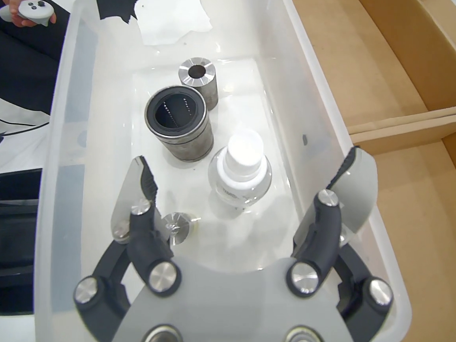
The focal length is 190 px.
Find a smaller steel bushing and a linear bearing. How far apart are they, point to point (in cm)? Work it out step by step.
Smaller steel bushing: at (197, 81), depth ≈ 18.9 cm
Linear bearing: at (181, 133), depth ≈ 14.9 cm
Offset across the image ≈ 5.6 cm
Depth offset = 18.9 − 14.9 = 4.0 cm
Total distance = √(offset across the image² + depth offset²) = √(5.6² + 4.0²) = 6.9 cm
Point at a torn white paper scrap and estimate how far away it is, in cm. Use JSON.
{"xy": [174, 18], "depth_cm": 19.5}
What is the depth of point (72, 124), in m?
0.13
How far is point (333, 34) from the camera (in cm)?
28.3
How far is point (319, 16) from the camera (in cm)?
29.5
